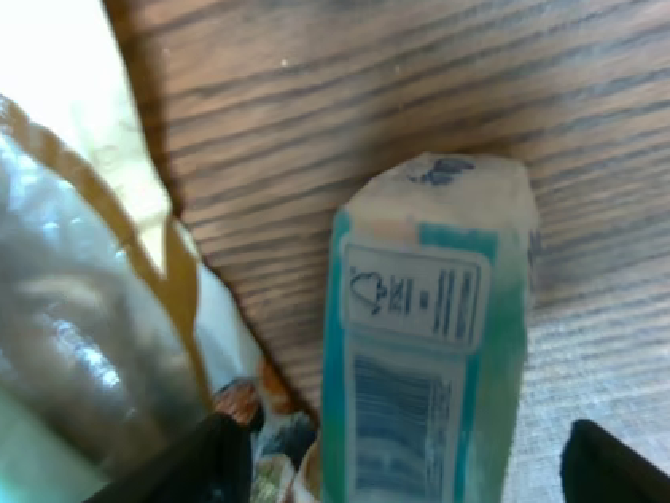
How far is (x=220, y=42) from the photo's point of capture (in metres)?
0.110

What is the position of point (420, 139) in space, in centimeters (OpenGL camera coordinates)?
(1.8, 2.3, -10.6)

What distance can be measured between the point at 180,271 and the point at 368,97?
5.6 centimetres

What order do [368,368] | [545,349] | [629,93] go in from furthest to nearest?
[545,349], [629,93], [368,368]

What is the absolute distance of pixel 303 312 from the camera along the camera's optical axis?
0.126 m

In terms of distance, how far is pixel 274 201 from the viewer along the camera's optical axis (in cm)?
11.8

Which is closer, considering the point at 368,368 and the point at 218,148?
the point at 368,368

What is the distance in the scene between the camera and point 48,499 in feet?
0.264

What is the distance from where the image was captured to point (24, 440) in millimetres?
86

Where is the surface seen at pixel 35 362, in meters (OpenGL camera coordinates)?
(-0.053, -0.020, -0.100)

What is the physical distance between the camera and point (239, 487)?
10.0cm

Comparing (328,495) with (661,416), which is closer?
(328,495)

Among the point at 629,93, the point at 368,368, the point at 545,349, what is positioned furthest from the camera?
the point at 545,349

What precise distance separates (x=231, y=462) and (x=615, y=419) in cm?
8.7

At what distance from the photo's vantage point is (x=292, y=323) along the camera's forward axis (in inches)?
5.01

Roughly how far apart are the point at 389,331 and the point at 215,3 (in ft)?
0.262

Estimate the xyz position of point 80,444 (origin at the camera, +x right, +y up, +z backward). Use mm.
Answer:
(-45, -35, -98)

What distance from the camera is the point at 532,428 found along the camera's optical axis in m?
0.121

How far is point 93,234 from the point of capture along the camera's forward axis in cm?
11.0

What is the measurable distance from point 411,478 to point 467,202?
0.040m

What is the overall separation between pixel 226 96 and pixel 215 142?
0.010m

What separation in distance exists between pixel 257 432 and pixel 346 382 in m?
0.054
